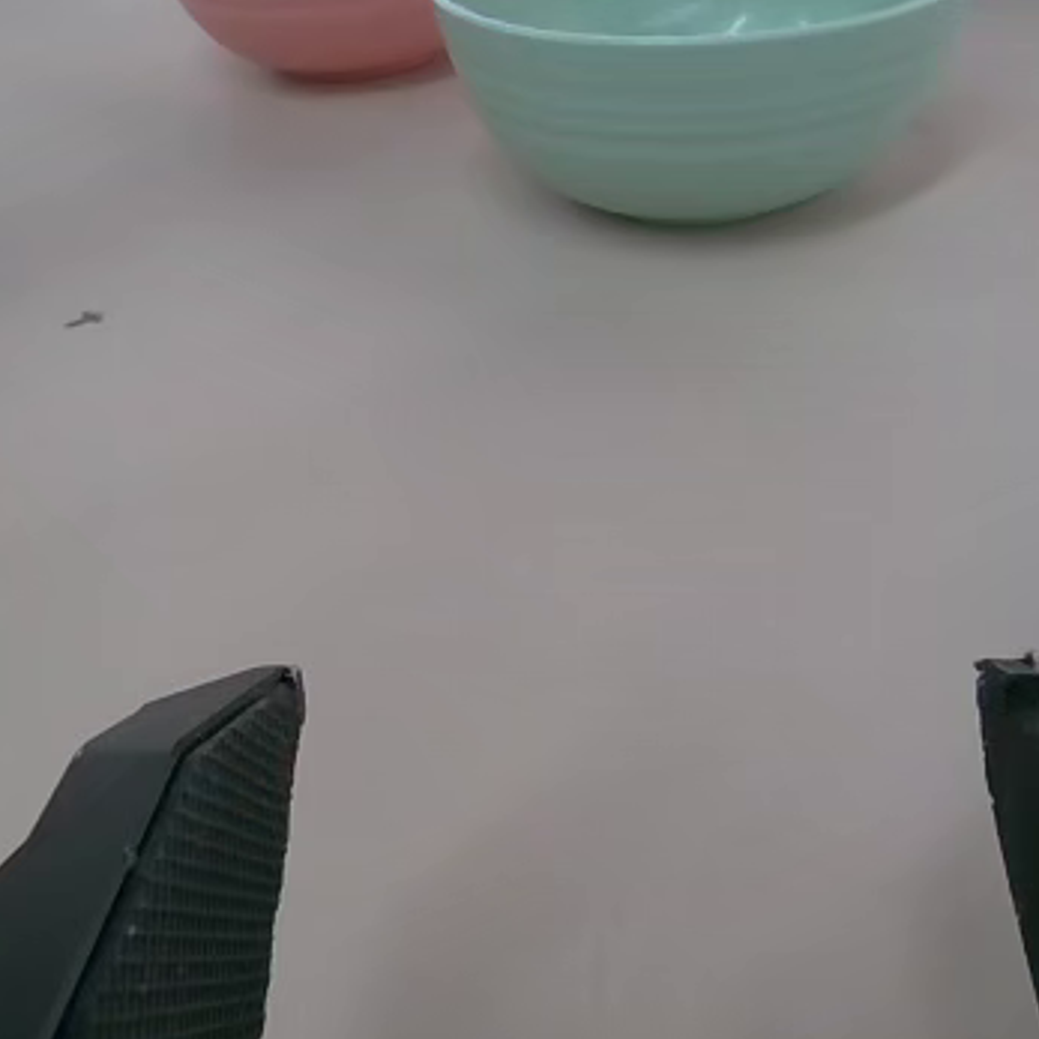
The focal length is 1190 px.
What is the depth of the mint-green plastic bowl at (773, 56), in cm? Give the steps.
Real size ≈ 10.9 cm
Endpoints: (459, 69), (947, 50)
Apparent size = sqrt((947 - 459)^2 + (69 - 50)^2) = 488 px
Depth = focal length * real size / apparent size = 1190 * 10.9 / 488 = 26.6 cm
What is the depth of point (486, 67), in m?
0.265
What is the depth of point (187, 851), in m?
0.073
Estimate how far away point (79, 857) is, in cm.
6.7
